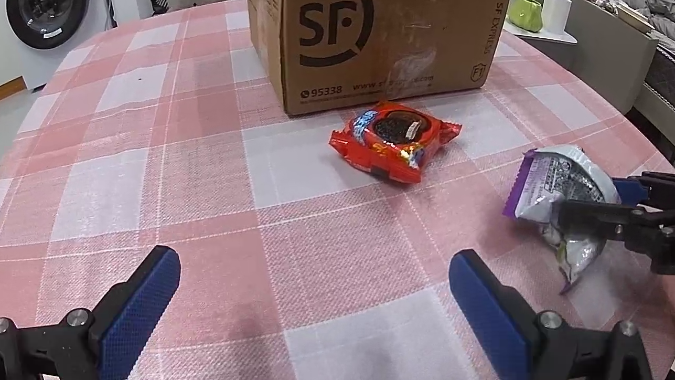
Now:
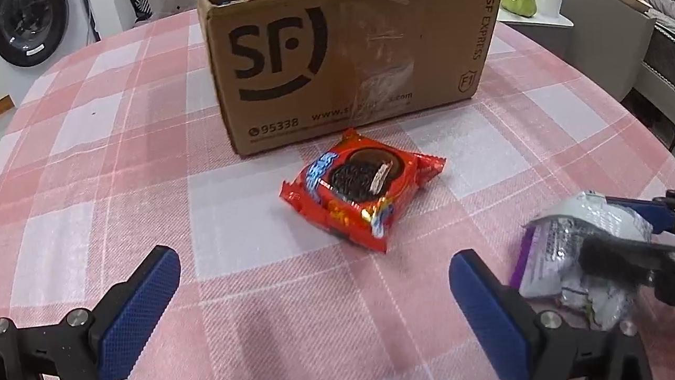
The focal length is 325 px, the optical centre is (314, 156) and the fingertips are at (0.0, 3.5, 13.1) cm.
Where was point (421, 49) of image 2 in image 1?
[443, 40]
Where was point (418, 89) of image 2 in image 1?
[438, 74]
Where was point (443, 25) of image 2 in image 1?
[461, 22]
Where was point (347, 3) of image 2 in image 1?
out of view
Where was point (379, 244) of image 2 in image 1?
[415, 177]
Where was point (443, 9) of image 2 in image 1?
[462, 8]
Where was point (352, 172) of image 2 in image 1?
[391, 124]
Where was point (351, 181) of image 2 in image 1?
[391, 130]
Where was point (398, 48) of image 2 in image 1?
[426, 36]
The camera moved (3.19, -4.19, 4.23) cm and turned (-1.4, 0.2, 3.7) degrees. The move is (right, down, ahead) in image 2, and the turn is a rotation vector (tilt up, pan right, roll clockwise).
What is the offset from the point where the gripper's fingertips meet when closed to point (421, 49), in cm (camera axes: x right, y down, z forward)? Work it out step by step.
Match in image 1: (443, 40)
Lens distortion: too large to triangulate
Depth by eye ≈ 23.5 cm
Right of the camera ≈ 8.4 cm
Down from the camera ≈ -8.4 cm
Offset = (right, down, depth) − fingertips = (8.4, -8.4, 23.5) − (0.0, 3.5, 13.1) = (8.4, -11.9, 10.4) cm
Between the fingers? no
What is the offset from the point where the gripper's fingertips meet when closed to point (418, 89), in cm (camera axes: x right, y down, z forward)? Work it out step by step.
Match in image 1: (438, 74)
Lens distortion: too large to triangulate
Depth by eye ≈ 26.3 cm
Right of the camera ≈ 8.9 cm
Down from the camera ≈ -5.7 cm
Offset = (right, down, depth) − fingertips = (8.9, -5.7, 26.3) − (0.0, 3.5, 13.1) = (8.9, -9.2, 13.2) cm
Between the fingers? no
